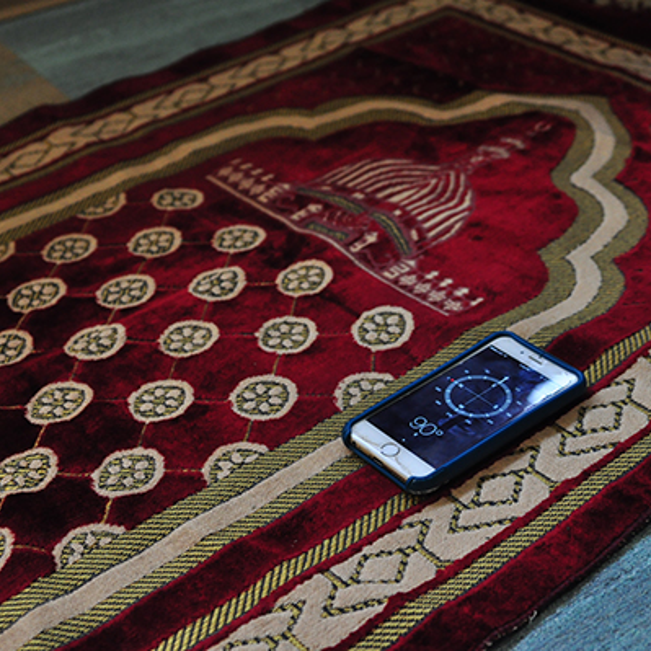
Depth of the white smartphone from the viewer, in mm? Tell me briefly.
Around 891 mm.

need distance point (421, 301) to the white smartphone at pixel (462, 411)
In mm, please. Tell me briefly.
Roughly 144 mm.

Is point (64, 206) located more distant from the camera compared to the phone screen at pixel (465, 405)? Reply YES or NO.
YES.

